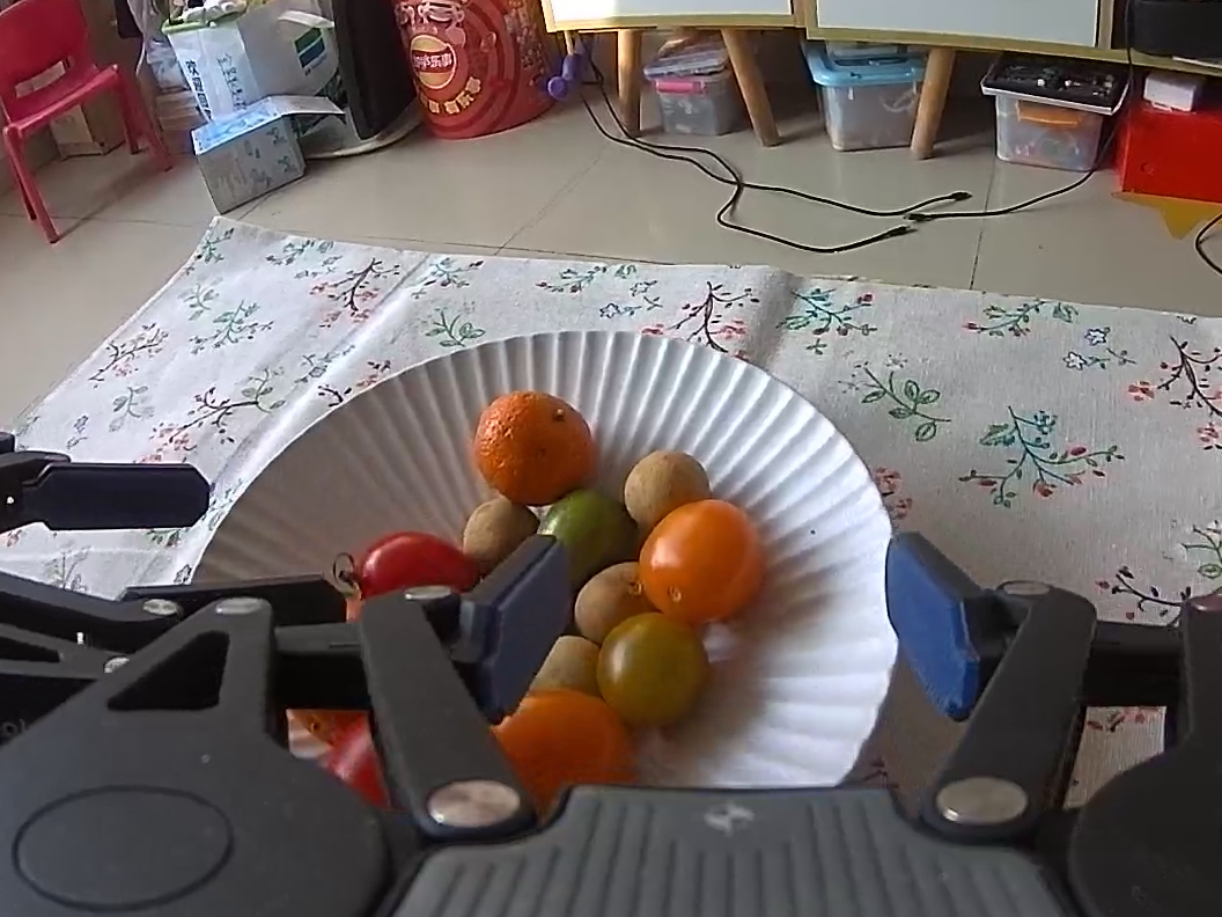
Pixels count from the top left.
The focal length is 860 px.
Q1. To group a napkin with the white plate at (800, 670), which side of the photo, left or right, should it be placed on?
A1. right

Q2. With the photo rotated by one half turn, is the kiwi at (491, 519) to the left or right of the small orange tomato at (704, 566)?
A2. right

